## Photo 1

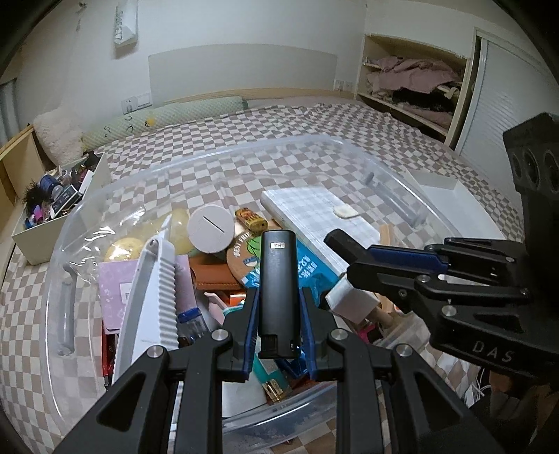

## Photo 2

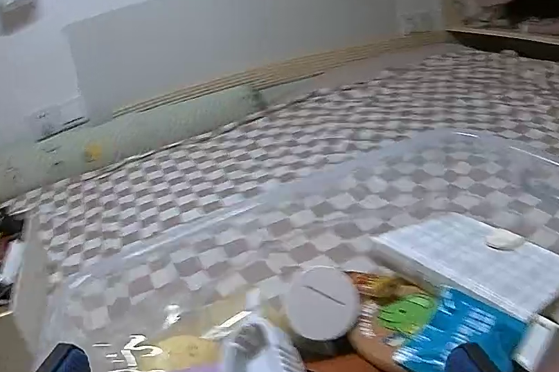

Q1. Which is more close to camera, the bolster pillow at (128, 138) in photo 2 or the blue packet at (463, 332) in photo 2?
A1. blue packet

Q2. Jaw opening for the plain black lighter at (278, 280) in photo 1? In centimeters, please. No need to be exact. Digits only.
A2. 2

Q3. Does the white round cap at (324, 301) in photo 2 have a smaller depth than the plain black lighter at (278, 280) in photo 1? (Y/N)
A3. N

